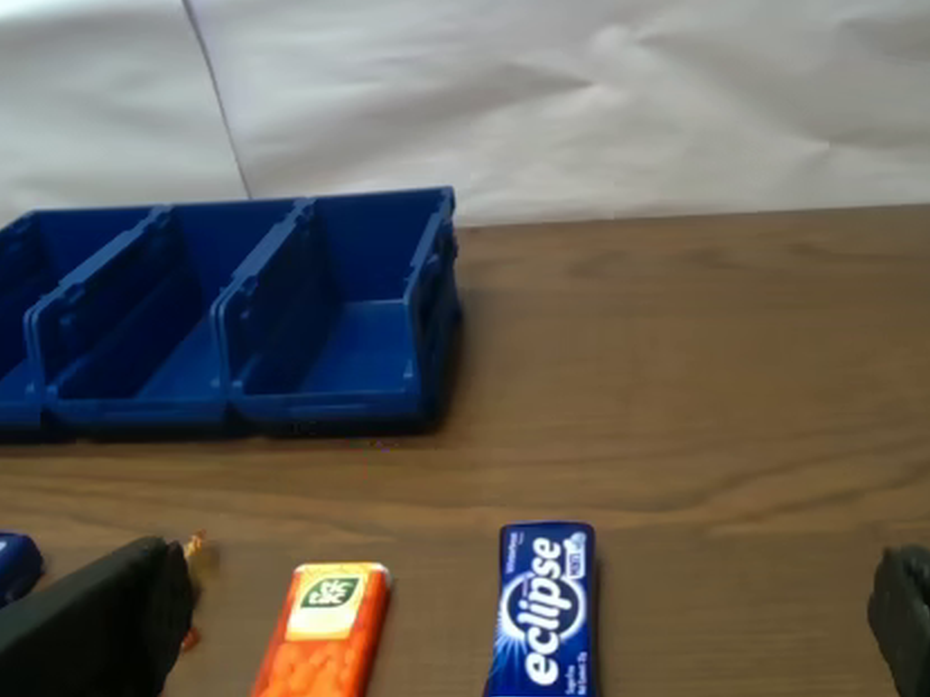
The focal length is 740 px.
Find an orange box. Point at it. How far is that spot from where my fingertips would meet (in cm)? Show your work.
Where the fingertips would meet: at (540, 546), depth ≈ 9.9 cm
Orange box: at (310, 684), depth ≈ 25.3 cm
Forward = object depth - fingertip depth = 25.3 - 9.9 = 15.4 cm
Right of the fingertips ≈ -7.9 cm
Down from the fingertips ≈ 9.6 cm
Total distance = √(forward² + right² + down²) = √(15.4² + (-7.9)² + 9.6²) = 19.8 cm
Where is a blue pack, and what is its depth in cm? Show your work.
Location: (545, 639)
Opposite edges: (498, 619), (594, 619)
Size in the image = 594 - 498 = 96 px
Actual size ≈ 3.3 cm
Depth = focal length · actual size / size in the image = 740 · 3.3 / 96 = 25.4 cm
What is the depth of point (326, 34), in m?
0.539
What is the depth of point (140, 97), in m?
0.571
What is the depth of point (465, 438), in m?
0.388
